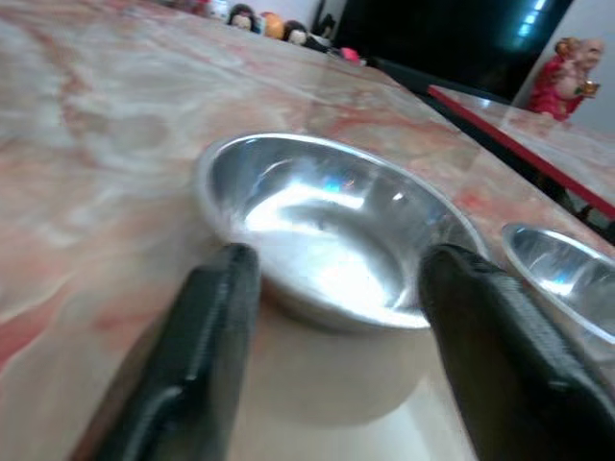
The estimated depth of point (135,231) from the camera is 22 centimeters.
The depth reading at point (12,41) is 39 centimeters.
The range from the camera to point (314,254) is 25 centimeters.
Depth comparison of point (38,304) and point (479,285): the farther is point (38,304).
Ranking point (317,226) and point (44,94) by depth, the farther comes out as point (44,94).
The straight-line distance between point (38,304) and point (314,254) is 15 centimeters.
